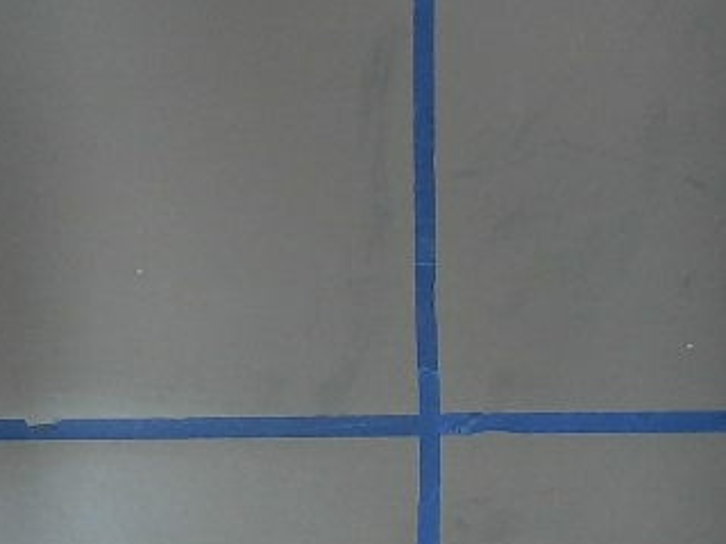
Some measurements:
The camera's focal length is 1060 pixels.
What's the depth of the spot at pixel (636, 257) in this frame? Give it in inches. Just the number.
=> 20.1
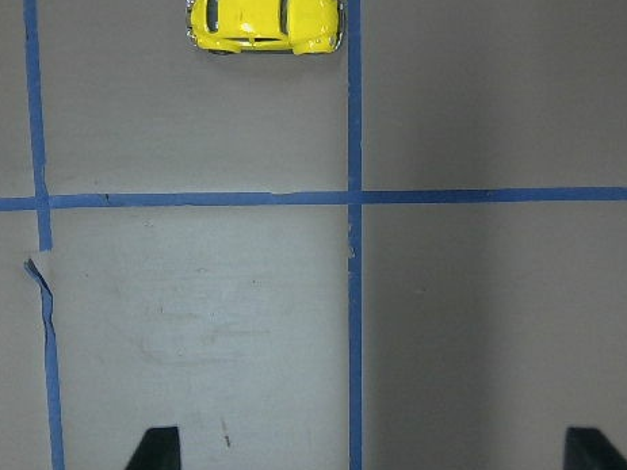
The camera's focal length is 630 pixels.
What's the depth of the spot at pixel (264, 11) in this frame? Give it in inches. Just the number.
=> 16.8
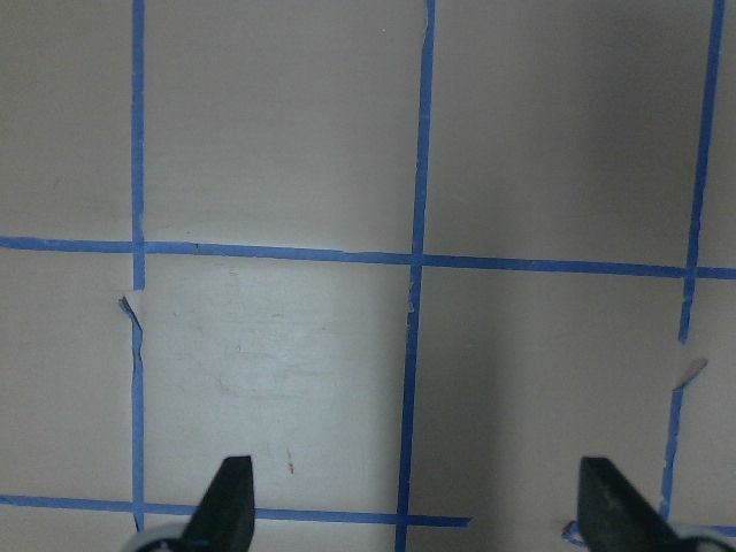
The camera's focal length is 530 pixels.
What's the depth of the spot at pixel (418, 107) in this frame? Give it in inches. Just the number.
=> 17.7
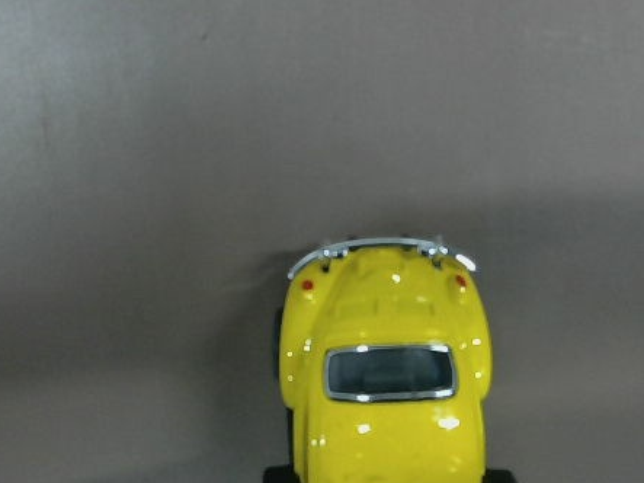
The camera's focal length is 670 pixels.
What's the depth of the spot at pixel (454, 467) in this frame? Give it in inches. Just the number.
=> 5.2
